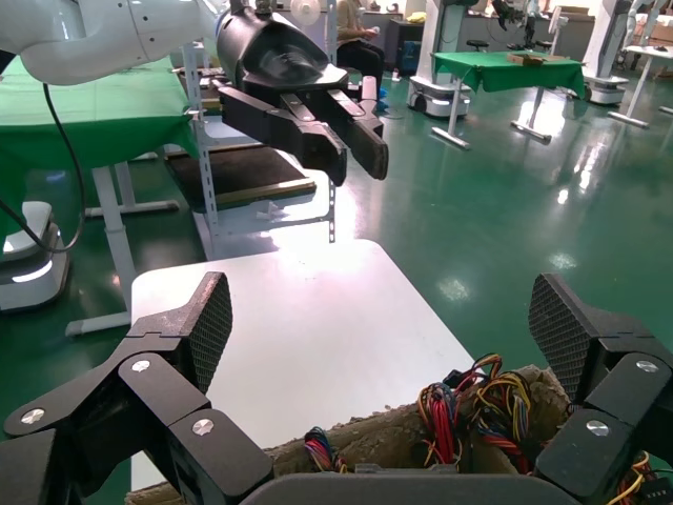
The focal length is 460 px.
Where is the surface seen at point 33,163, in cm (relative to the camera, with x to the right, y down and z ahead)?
(-79.6, -23.3, 122.1)

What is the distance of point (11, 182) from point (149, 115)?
1.318 ft

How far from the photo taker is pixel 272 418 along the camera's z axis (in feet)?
2.23

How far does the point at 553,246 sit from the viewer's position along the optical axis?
2220 mm

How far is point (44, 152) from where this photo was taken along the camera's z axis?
121.2 cm

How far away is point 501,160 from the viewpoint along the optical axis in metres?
3.15

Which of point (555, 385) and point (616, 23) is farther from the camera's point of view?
point (616, 23)

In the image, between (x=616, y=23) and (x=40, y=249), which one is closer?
(x=40, y=249)

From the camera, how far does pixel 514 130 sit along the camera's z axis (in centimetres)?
367.1

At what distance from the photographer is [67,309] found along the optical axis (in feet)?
5.71

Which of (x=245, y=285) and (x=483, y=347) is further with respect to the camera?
(x=483, y=347)

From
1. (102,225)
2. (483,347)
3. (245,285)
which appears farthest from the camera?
(102,225)

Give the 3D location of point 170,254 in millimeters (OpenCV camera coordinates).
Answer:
(-739, 7, 2070)

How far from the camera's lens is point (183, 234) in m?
2.21

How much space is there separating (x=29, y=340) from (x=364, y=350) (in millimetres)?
1377

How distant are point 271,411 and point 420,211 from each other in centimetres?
195.4

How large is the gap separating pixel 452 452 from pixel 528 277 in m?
1.81

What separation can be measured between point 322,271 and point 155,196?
184.7 cm

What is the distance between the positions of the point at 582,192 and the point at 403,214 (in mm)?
1188

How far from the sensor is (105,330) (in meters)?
1.64

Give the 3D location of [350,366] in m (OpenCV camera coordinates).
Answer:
(0.024, 0.192, 0.771)

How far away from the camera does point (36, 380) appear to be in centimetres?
145.8

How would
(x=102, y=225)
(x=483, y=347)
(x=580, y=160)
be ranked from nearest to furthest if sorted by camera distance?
(x=483, y=347) → (x=102, y=225) → (x=580, y=160)
